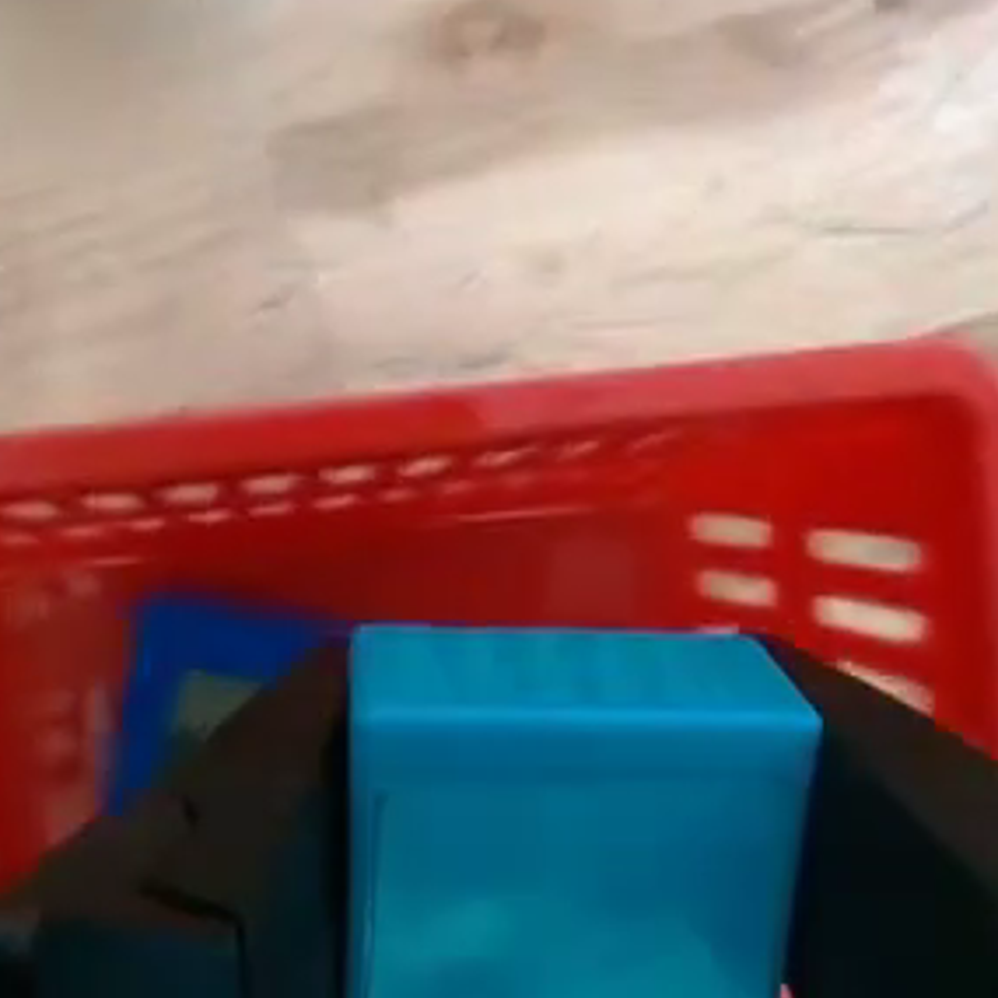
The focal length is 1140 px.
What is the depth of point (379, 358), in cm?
14.5
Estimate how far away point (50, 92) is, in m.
0.138
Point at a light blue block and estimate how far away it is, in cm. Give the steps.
Position in the image: (583, 761)
Opposite edges: (353, 861), (794, 865)
Span in the image = √((794 − 353)² + (865 − 861)²) = 441 px
Physical span ≈ 3.2 cm
Distance from the camera = focal length × physical span ÷ span in the image = 1140 × 3.2 ÷ 441 = 8.3 cm
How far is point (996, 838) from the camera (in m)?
0.067
